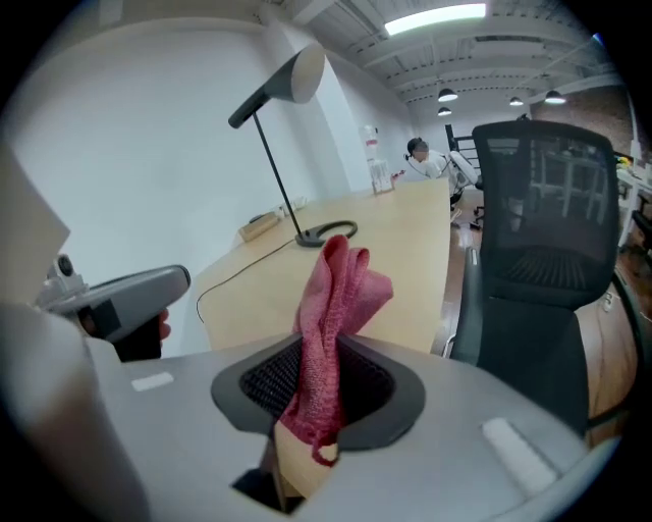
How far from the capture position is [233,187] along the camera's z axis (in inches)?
32.81

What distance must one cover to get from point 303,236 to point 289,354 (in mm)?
437

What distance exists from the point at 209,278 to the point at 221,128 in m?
0.920

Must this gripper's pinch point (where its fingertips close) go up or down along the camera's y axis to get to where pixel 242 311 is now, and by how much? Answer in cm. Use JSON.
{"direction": "down", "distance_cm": 6.6}

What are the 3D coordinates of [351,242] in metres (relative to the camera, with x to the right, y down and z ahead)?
(0.072, -0.039, 0.385)

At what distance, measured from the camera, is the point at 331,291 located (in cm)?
10.8

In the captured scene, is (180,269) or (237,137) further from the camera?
(237,137)

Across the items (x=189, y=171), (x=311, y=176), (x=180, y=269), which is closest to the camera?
(x=180, y=269)

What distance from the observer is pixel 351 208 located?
0.640 metres

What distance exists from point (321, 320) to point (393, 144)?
12.399ft

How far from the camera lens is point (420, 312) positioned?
0.169 meters

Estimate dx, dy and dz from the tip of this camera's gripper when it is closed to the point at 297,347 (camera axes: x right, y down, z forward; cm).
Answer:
(-1.0, 0.5, -1.6)

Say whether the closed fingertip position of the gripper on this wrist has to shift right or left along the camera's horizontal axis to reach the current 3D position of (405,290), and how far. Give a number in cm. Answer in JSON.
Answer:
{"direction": "right", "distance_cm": 12.6}

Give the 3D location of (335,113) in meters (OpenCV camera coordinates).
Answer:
(0.105, -1.258, 1.058)

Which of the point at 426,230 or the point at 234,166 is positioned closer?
the point at 426,230

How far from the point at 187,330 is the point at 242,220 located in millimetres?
751

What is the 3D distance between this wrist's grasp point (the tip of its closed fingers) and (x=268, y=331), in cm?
16.8

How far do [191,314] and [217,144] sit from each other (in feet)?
3.342

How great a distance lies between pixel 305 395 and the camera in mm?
80

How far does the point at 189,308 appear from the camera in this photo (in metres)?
0.679

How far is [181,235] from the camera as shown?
649mm

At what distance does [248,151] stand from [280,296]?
1.051m

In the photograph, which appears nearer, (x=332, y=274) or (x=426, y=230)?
(x=332, y=274)

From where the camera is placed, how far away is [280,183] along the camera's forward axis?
41.9 centimetres

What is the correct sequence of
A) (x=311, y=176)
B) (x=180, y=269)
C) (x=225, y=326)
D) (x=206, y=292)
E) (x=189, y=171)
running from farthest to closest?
(x=311, y=176) > (x=189, y=171) > (x=206, y=292) > (x=225, y=326) > (x=180, y=269)

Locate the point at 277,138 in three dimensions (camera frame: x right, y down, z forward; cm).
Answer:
(-35.7, -92.4, 99.4)

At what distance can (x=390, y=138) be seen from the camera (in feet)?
8.286
